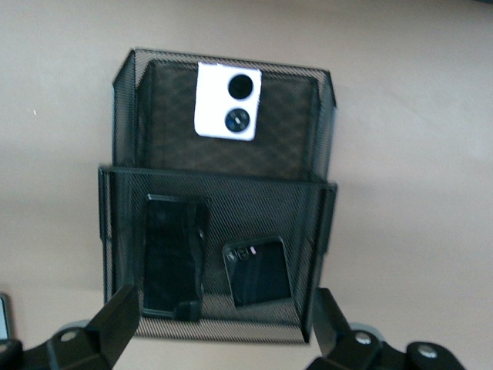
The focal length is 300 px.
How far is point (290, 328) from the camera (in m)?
0.375
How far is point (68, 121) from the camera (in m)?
0.438
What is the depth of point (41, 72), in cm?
42.2
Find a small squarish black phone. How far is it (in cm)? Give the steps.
Position in the image: (258, 271)
Endpoints: (227, 277), (286, 267)
Apparent size = sqrt((286 - 227)^2 + (277 - 267)^2) = 60 px
Physical size: about 7.1 cm
Distance from the camera = focal length * physical size / apparent size = 300 * 7.1 / 60 = 35.5 cm
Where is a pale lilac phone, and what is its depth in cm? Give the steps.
Position in the image: (229, 101)
Endpoints: (222, 138), (230, 66)
Apparent size = sqrt((230 - 222)^2 + (138 - 66)^2) = 72 px
Physical size: about 8.5 cm
Distance from the camera = focal length * physical size / apparent size = 300 * 8.5 / 72 = 35.4 cm
